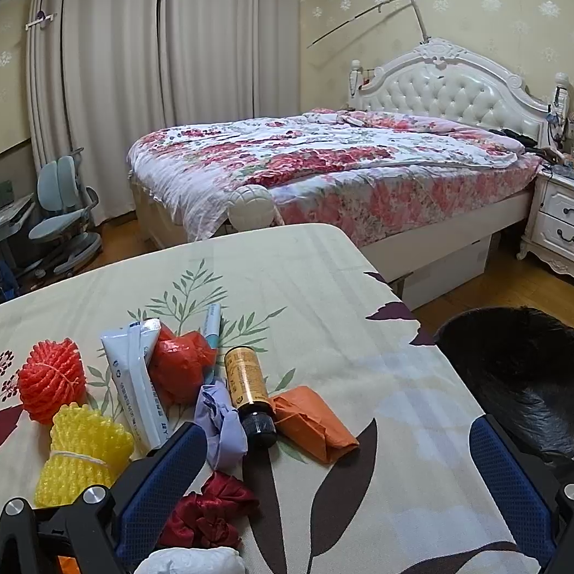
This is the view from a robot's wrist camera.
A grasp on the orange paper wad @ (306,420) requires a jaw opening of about 3 centimeters.
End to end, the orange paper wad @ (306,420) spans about 5 centimeters.
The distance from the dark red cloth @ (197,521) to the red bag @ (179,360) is 10 centimeters.
